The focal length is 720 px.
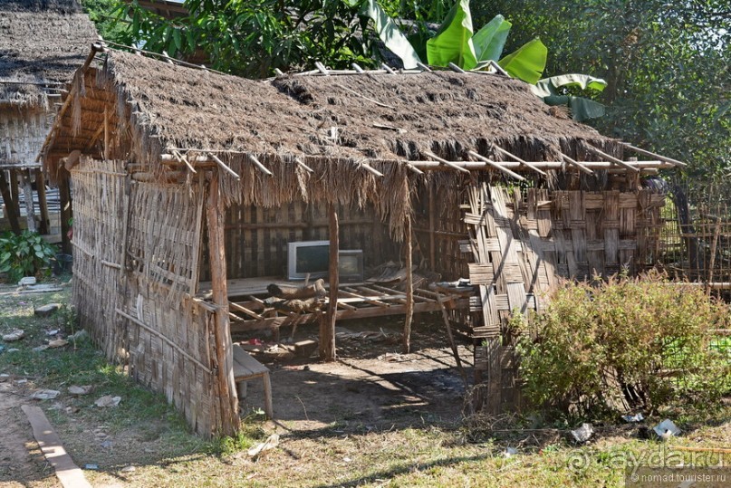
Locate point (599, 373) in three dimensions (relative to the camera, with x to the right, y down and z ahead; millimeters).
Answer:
(2004, 1111, 6133)

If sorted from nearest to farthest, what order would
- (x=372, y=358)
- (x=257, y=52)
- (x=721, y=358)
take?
(x=721, y=358)
(x=372, y=358)
(x=257, y=52)

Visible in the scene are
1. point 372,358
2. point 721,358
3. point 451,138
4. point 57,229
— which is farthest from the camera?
point 57,229

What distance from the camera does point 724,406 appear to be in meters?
6.67

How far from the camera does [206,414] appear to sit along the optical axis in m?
6.18

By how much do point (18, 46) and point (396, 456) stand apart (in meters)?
12.9

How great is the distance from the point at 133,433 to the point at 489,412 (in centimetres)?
324

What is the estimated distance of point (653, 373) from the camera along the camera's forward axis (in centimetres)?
627

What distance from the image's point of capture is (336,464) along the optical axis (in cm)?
575

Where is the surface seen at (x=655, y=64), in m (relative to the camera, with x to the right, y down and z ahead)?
(5.29, -3.28, 13.06)

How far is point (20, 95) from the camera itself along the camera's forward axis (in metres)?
13.7

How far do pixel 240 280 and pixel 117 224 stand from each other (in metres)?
2.30

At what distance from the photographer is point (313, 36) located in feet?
45.7

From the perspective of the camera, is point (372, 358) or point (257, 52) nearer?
point (372, 358)

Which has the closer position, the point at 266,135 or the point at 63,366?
the point at 266,135

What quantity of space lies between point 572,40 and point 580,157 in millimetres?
6744

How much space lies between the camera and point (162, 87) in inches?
279

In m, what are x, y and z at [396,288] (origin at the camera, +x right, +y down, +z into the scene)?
(0.42, 0.61, 9.85)

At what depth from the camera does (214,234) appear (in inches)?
236

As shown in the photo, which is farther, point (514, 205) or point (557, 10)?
point (557, 10)

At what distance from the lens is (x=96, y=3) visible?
24.0m

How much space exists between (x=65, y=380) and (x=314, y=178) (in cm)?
400

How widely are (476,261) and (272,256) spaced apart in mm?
4571
